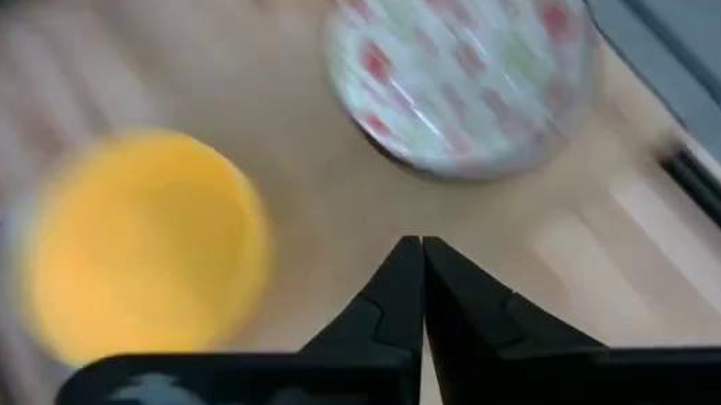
I want to know how far the white speckled bowl at (x=459, y=55) is from the plain yellow mini bowl at (x=144, y=242). 21.0 centimeters
What is the depth value of the spot at pixel (x=349, y=339)? 6.2 centimeters
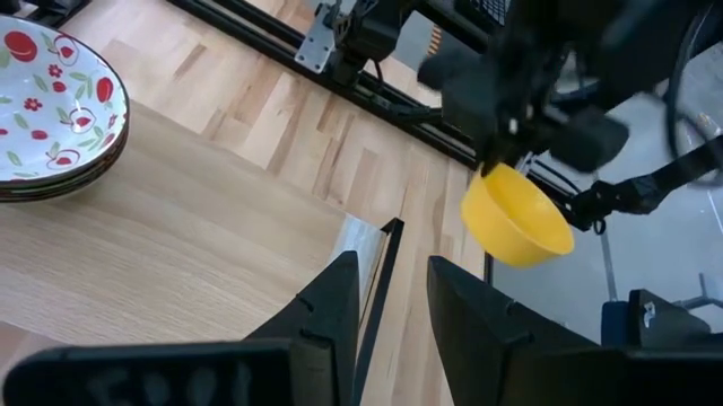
I want to know how far the raised wooden board at (x=137, y=259) is from the bench at (x=282, y=124). 34.4 centimeters
What is the depth value of the bench at (x=282, y=124)? 57.7 centimeters
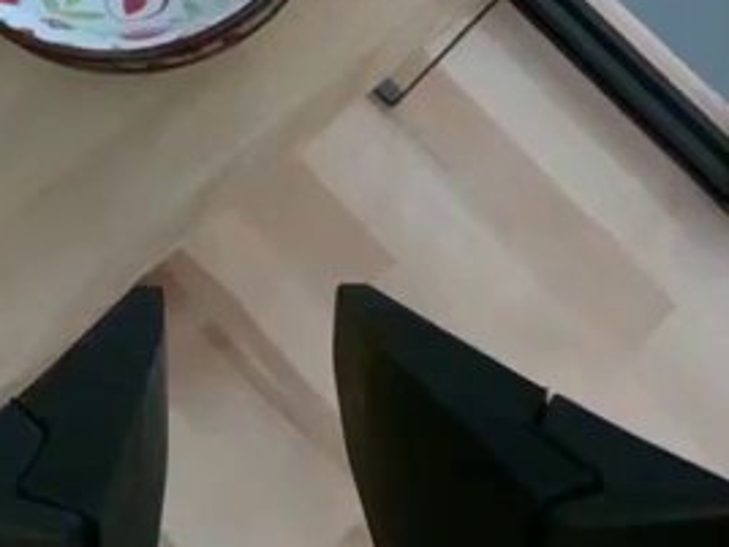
I want to know how far the spot at pixel (x=572, y=257) is from the spot at pixel (x=409, y=221). 8.4 centimeters
What is the depth value of the spot at pixel (x=175, y=23)? 23.9 centimeters
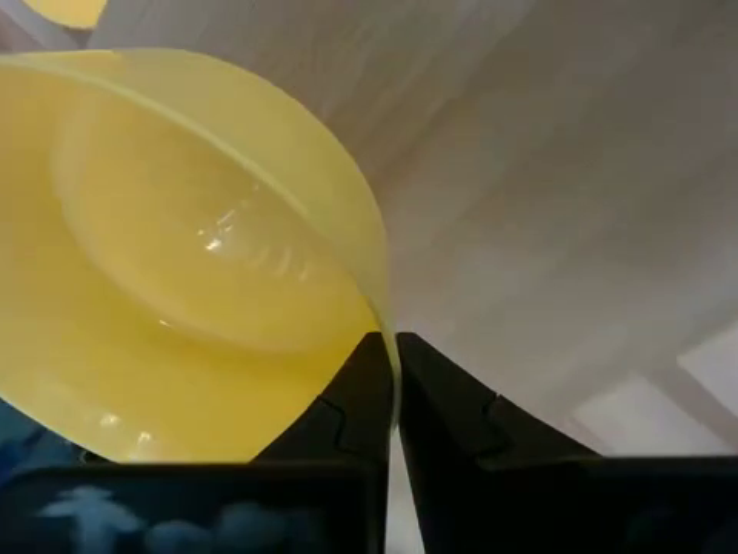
I want to know how far the yellow bowl at (x=142, y=263) is from the spot at pixel (x=131, y=379). 3.5 centimeters
What is the depth value of the yellow bowl at (x=142, y=263)? 14.7 centimeters
